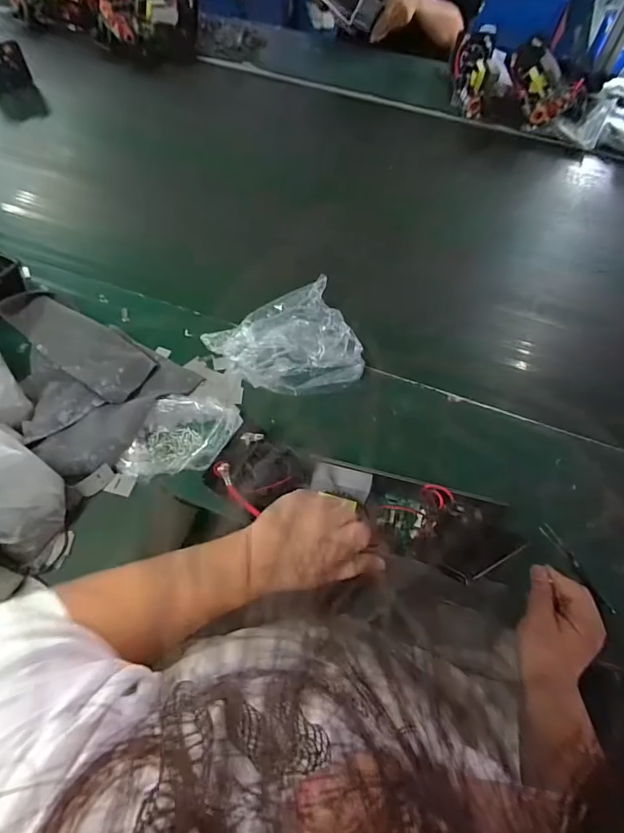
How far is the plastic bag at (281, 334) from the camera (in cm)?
66.2
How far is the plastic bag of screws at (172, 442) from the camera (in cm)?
59.1
